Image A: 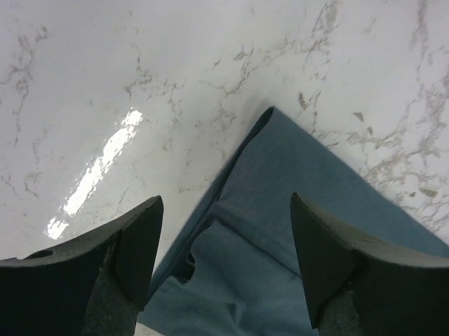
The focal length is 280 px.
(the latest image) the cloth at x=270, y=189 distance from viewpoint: 257mm.
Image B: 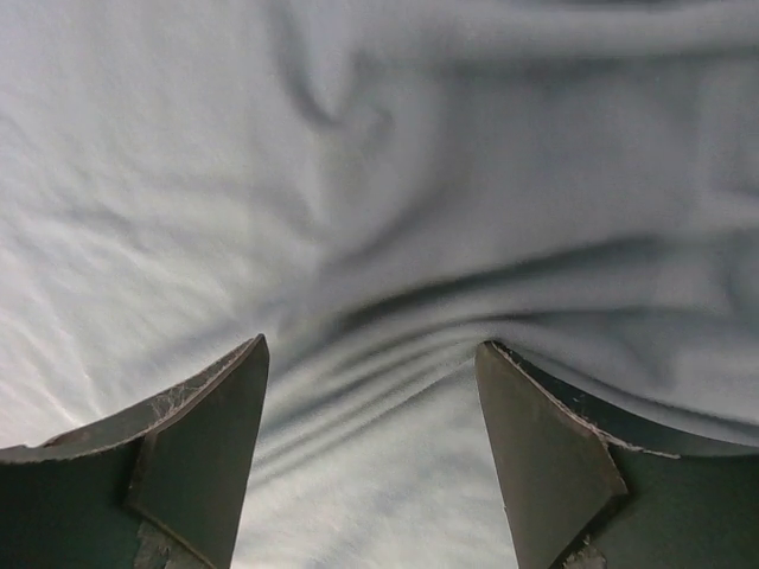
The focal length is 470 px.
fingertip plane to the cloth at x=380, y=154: 44mm.
